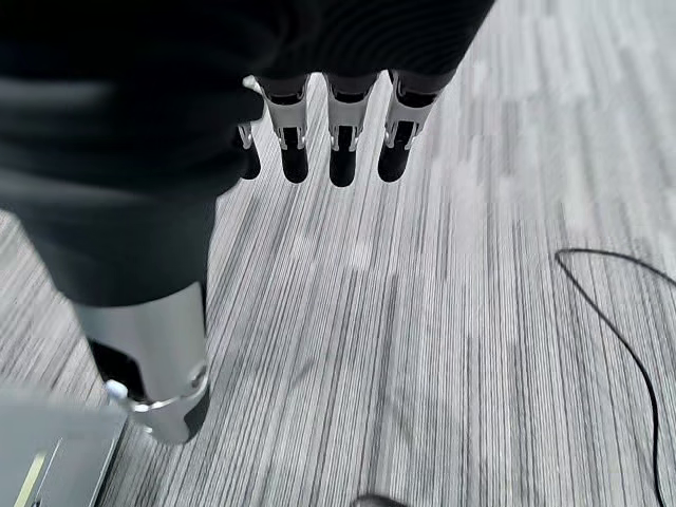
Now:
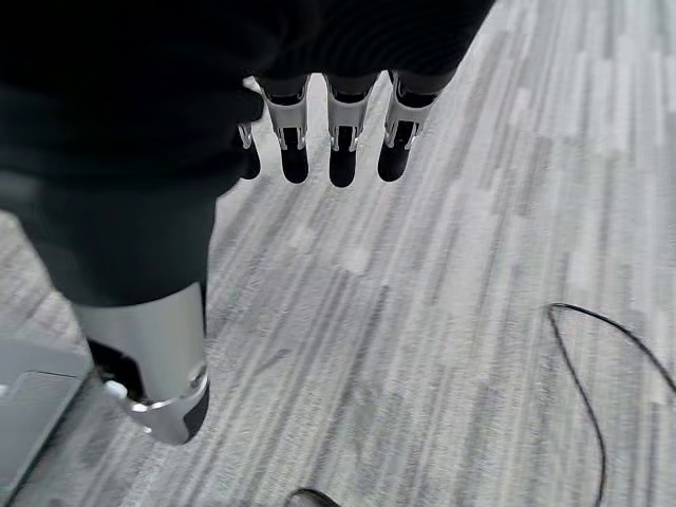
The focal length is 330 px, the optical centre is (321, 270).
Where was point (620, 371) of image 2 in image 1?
[640, 298]
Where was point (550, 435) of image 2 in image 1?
[591, 378]
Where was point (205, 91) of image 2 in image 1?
on the gripper
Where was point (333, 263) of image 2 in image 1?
[338, 264]
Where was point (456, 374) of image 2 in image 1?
[484, 341]
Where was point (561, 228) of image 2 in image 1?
[547, 179]
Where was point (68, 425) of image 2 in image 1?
[116, 483]
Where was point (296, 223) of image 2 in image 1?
[295, 234]
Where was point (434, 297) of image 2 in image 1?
[443, 273]
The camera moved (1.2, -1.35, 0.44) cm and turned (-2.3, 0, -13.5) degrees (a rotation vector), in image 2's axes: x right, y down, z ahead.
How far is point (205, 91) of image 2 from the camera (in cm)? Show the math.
Same point in image 1: it moves with the camera, so can't triangulate
Depth ≈ 5.2 cm
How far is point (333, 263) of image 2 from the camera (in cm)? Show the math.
Same point in image 1: (338, 264)
Lens distortion: small
With the camera's turn undone = (338, 264) rotated by (2.3, 0, 13.5) degrees = (341, 255)
Parallax in x = 341 - 333 = 8 px, too small to triangulate
Depth ≈ 55.4 cm
